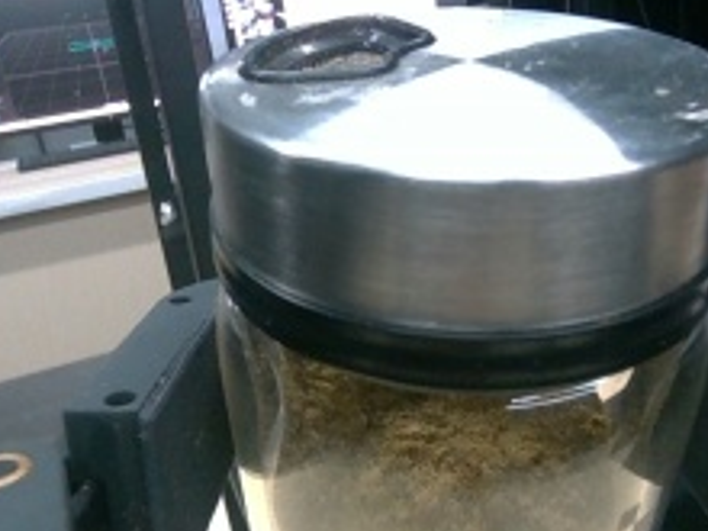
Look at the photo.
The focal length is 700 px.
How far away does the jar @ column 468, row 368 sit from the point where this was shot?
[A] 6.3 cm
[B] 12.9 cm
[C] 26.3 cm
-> [A] 6.3 cm
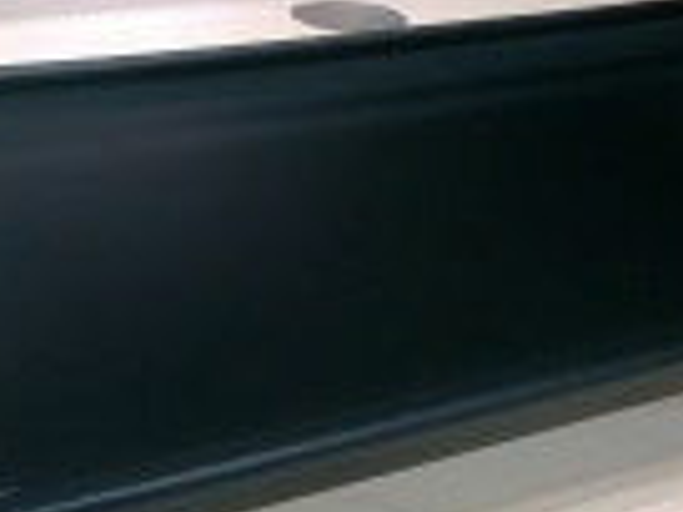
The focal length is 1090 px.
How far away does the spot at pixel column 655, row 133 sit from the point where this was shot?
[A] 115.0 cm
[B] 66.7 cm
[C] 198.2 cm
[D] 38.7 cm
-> [D] 38.7 cm
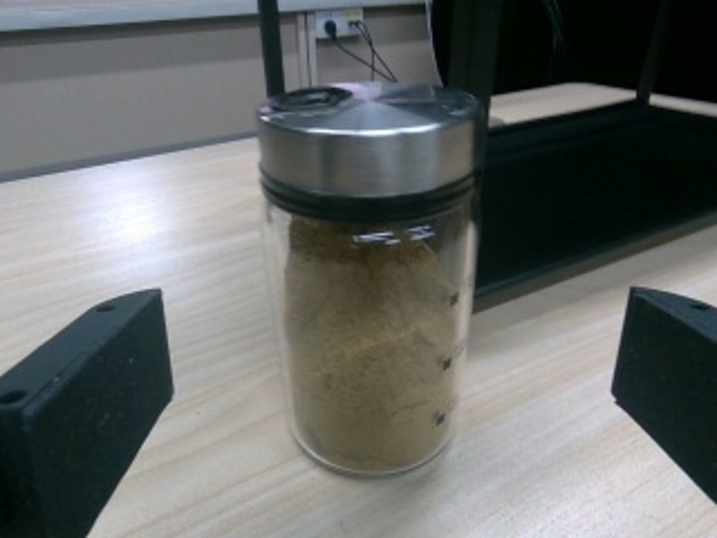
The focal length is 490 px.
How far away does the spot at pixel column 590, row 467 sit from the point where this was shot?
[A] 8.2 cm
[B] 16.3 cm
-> [B] 16.3 cm
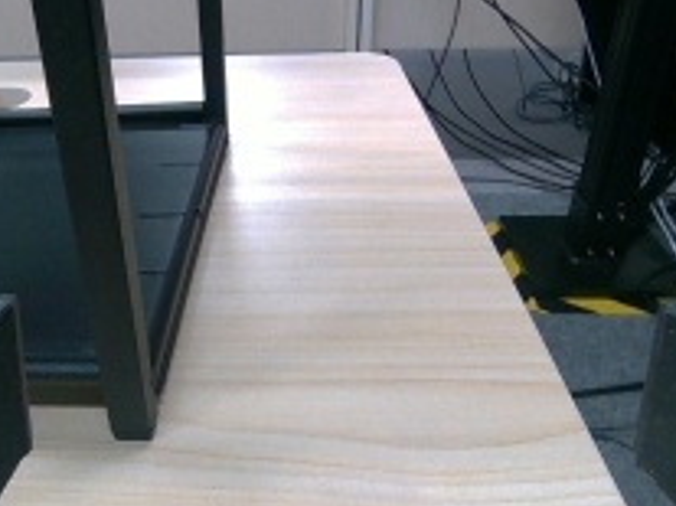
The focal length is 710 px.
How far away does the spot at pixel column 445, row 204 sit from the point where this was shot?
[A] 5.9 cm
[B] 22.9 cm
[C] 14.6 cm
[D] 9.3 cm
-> [B] 22.9 cm
